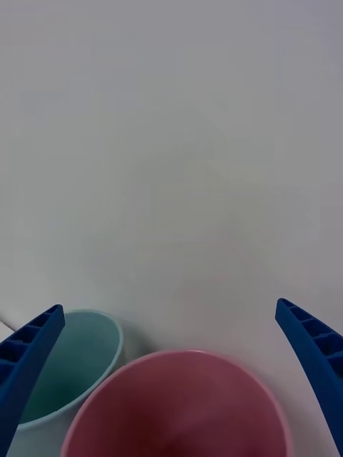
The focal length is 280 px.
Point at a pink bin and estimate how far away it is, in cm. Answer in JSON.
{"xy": [182, 403], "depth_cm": 29.4}
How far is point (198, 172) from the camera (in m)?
0.23
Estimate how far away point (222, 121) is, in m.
0.21
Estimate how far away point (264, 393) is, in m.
0.23
